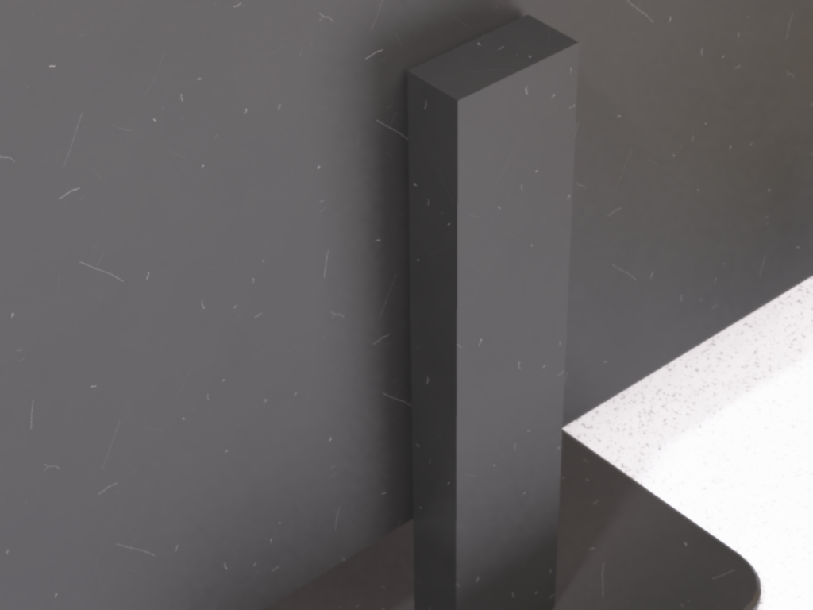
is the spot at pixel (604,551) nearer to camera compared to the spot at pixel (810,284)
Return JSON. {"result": true}
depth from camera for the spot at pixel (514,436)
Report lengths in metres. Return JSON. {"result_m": 0.815}
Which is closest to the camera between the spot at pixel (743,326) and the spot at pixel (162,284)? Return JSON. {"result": "spot at pixel (162,284)"}
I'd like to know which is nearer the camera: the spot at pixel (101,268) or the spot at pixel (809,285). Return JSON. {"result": "spot at pixel (101,268)"}
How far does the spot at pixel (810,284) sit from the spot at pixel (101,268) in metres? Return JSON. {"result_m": 0.511}
